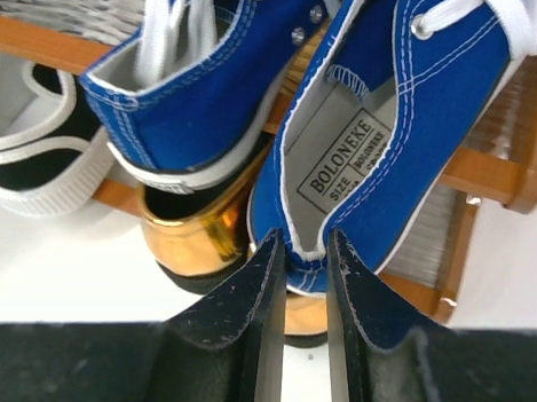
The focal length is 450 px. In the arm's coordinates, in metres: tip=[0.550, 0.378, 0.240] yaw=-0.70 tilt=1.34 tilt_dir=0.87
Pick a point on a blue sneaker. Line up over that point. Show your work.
Blue sneaker: pixel (445, 9)
Spot straight below the gripper: (310, 298)
Offset right in the picture ≈ 0.053 m
Offset up in the picture ≈ 0.085 m
Picture right, in the arm's axes = (cos(yaw), sin(yaw)) = (cos(-0.70), sin(-0.70)) = (0.765, -0.644)
Picture up, in the arm's axes = (-sin(yaw), cos(yaw)) = (0.644, 0.765)
Move = offset right × picture right + offset up × picture up = 0.053 × (0.765, -0.644) + 0.085 × (0.644, 0.765) = (0.095, 0.031) m
Target = tip + move = (0.550, 0.378) + (0.095, 0.031) = (0.645, 0.409) m
Distance to move = √(0.095² + 0.031²) = 0.100 m
Lined up already (within 0.02 m)? 0.100 ≥ 0.02, so no
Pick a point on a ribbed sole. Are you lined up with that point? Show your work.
Ribbed sole: pixel (71, 189)
Spot straight below the gripper: (310, 298)
Offset right in the picture ≈ -0.178 m
Offset up in the picture ≈ 0.092 m
Picture right, in the arm's axes = (cos(yaw), sin(yaw)) = (cos(-0.70), sin(-0.70)) = (0.765, -0.644)
Picture up, in the arm's axes = (-sin(yaw), cos(yaw)) = (0.644, 0.765)
Move = offset right × picture right + offset up × picture up = -0.178 × (0.765, -0.644) + 0.092 × (0.644, 0.765) = (-0.077, 0.185) m
Target = tip + move = (0.550, 0.378) + (-0.077, 0.185) = (0.473, 0.563) m
Distance to move = √((-0.077)² + 0.185²) = 0.200 m
Lined up (within 0.02 m)? 0.200 ≥ 0.02, so no
